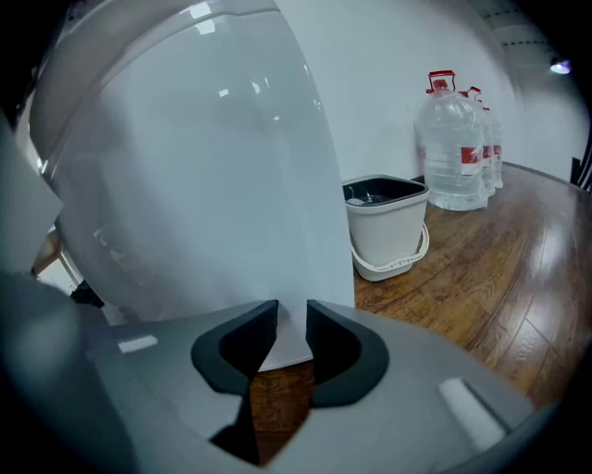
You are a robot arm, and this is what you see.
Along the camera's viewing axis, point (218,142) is 3.3in out.
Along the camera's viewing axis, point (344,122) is 15.6in out.
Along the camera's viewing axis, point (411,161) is 19.8in out.
